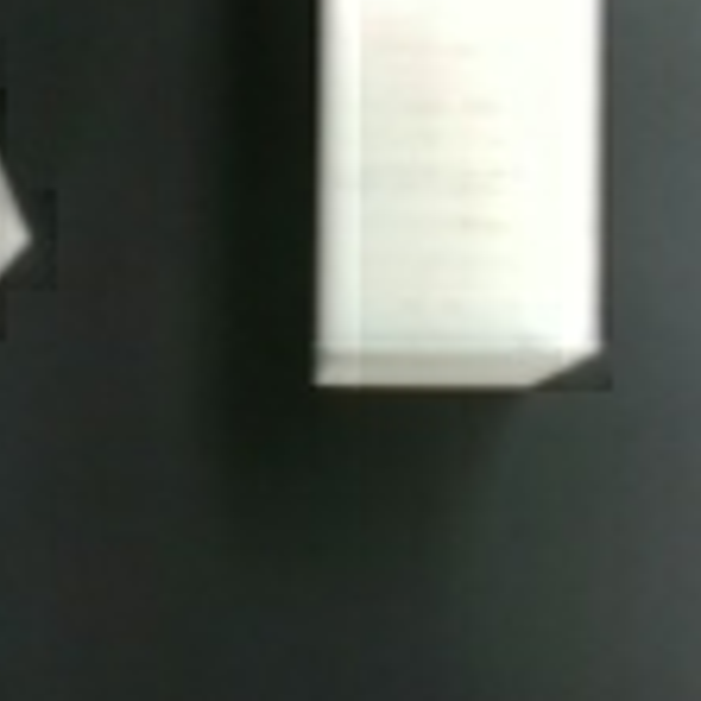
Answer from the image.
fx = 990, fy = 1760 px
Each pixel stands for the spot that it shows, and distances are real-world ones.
point 59,571 to point 495,85 straight line ... 69mm.
farther target (point 375,350, point 198,66) ... Point 198,66.
real distance point 375,350 to point 198,66 ... 45mm.
point 691,243 depth (from camera) ... 143mm.
point 596,641 camera range ... 139mm.
closer one (point 495,85, point 59,571) ... Point 495,85.
